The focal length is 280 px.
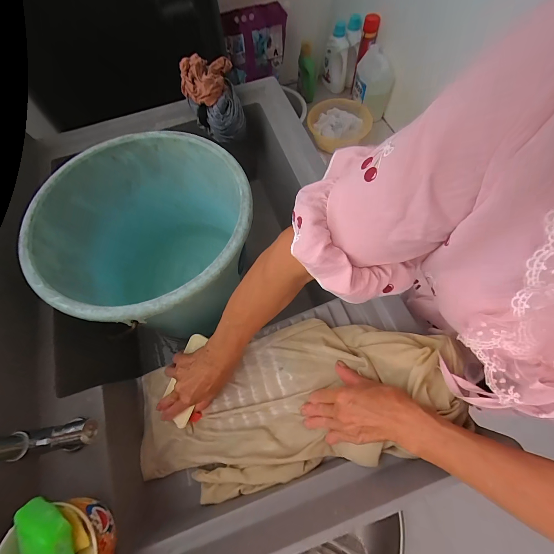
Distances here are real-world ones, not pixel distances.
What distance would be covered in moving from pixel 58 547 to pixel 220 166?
1.794 ft

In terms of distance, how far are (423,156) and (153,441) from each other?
50.7 cm

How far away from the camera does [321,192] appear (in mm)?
225

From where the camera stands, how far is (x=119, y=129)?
606 mm

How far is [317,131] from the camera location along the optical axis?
1230 mm

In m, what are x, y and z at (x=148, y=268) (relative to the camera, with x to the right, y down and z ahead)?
(-0.297, -0.019, 0.644)

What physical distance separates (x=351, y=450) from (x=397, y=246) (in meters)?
0.286

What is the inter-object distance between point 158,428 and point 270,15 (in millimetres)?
1227

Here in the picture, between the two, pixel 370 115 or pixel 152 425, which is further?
pixel 370 115

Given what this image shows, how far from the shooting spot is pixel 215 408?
1.423 feet

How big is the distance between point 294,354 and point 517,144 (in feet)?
1.180

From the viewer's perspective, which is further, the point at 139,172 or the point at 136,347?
the point at 136,347

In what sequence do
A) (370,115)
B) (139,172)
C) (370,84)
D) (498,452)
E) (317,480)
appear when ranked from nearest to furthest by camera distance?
(498,452) → (317,480) → (139,172) → (370,84) → (370,115)

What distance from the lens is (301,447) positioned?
376mm

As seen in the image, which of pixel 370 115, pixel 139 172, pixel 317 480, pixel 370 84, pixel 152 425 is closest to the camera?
pixel 317 480

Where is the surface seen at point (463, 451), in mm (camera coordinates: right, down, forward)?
(177, 165, 265)

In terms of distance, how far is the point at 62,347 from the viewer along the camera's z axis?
558 mm

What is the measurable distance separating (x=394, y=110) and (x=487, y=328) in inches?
59.06

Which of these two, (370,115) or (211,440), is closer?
(211,440)

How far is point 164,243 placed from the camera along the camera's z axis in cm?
64.9

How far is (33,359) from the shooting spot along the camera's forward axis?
434 mm

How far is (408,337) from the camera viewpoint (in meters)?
0.374

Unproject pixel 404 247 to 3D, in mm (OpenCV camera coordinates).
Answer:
(92, -21, 202)
